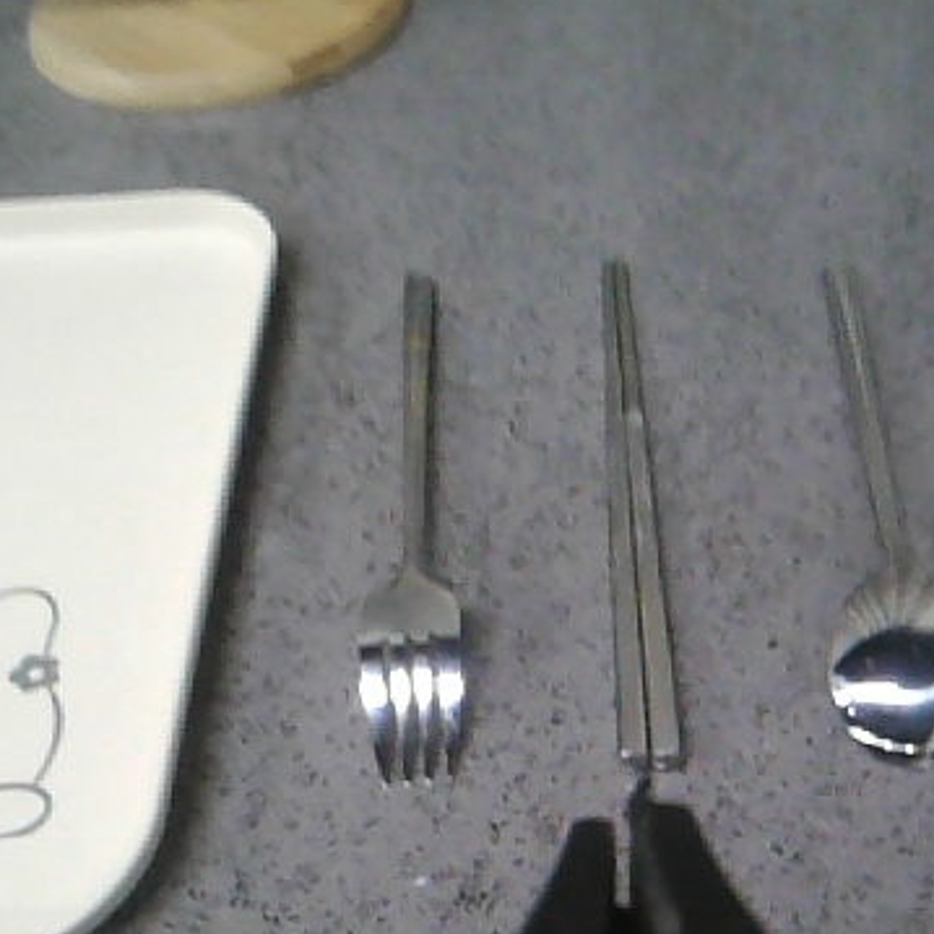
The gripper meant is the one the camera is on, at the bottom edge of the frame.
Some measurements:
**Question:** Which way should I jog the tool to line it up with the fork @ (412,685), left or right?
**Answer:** left

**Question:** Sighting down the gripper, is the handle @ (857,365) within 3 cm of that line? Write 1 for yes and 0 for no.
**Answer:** 0

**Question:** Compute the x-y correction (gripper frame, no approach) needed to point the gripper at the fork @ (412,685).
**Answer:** left: 4.9 cm and down: 5.9 cm

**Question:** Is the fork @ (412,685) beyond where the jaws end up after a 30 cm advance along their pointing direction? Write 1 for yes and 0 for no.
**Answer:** 0

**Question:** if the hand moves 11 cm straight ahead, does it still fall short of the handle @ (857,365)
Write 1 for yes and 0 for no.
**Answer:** 1

